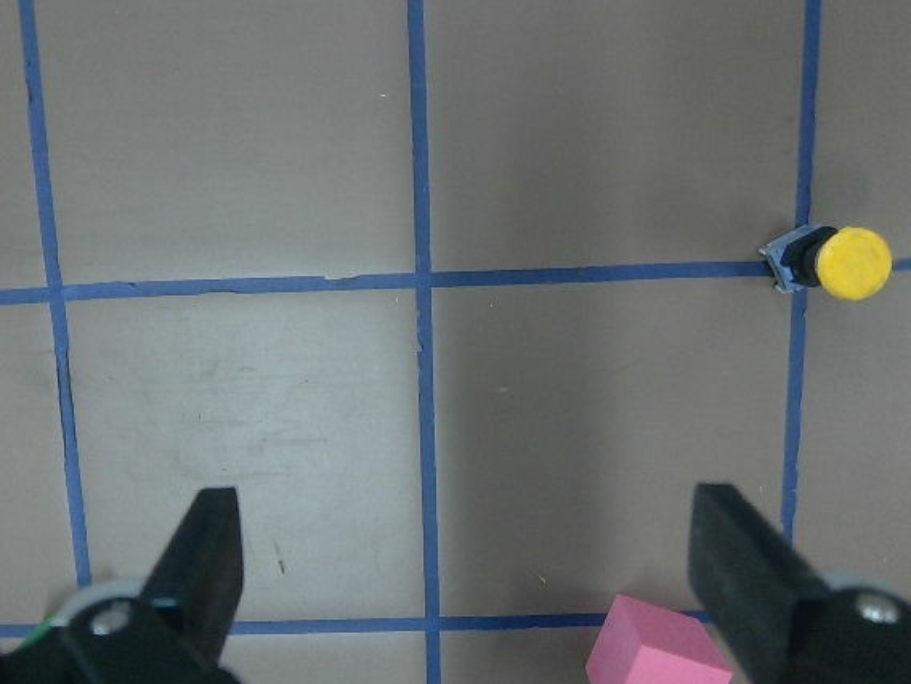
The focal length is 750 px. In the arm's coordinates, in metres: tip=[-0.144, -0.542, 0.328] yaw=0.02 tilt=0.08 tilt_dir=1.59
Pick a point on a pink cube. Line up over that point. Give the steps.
Pink cube: pixel (656, 655)
Spot straight below the gripper: (440, 311)
Offset right in the picture: about 0.129 m
Offset up in the picture: about -0.205 m
Picture right, in the arm's axes = (cos(yaw), sin(yaw)) = (cos(0.02), sin(0.02)) = (1.000, 0.020)
Picture up, in the arm's axes = (-sin(yaw), cos(yaw)) = (-0.020, 1.000)
Move = offset right * picture right + offset up * picture up = 0.129 * (1.000, 0.020) + (-0.205) * (-0.020, 1.000) = (0.133, -0.202) m
Target = tip + move = (-0.144, -0.542) + (0.133, -0.202) = (-0.011, -0.744) m
Distance to move = sqrt(0.133^2 + (-0.202)^2) = 0.242 m
Lined up already (within 0.02 m)? 0.242 >= 0.02, so no
